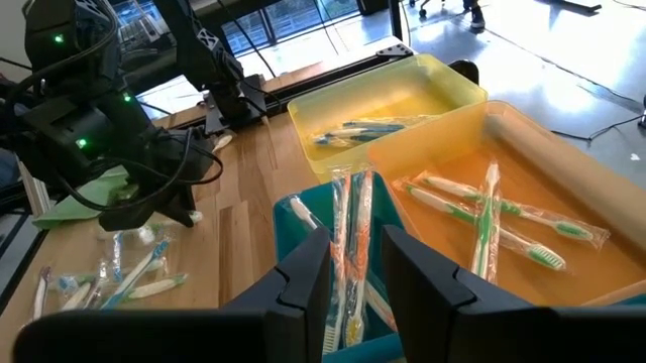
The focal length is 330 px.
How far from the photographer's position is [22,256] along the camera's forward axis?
53.0cm

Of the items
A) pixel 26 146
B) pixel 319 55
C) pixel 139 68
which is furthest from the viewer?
pixel 319 55

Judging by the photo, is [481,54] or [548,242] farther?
[481,54]

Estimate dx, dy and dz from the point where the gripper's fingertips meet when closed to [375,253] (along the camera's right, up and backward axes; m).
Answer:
(0.036, -0.054, -0.220)

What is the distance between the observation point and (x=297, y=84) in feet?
2.32

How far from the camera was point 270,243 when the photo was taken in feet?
1.38

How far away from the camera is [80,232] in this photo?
533 millimetres

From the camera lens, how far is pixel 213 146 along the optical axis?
614 millimetres

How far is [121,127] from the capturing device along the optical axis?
1.191 ft

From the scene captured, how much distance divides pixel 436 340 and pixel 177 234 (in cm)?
47.8

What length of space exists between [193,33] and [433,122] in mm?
407

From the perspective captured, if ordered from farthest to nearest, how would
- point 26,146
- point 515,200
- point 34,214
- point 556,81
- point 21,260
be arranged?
1. point 556,81
2. point 34,214
3. point 21,260
4. point 515,200
5. point 26,146

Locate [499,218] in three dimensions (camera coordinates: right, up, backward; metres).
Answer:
(0.180, -0.039, -0.345)

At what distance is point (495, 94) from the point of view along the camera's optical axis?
198.5 centimetres

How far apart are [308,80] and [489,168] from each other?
1.462ft

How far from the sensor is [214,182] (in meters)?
0.55

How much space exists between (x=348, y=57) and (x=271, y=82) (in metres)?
0.19

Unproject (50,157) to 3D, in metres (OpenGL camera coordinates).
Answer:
(-0.260, 0.022, -0.302)

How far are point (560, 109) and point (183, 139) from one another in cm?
197.2

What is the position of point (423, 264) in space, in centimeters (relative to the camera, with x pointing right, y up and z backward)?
(2.2, -1.9, -7.5)

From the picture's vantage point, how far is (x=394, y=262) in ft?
0.29

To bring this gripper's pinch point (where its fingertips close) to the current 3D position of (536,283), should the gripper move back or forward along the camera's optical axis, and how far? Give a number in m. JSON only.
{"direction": "forward", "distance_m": 0.190}

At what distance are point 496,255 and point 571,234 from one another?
0.244 feet

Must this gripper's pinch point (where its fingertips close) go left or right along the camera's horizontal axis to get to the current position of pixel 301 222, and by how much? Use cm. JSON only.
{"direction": "left", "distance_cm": 4.1}

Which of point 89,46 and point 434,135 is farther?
point 434,135

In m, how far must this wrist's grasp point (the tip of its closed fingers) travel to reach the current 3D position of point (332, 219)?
0.25
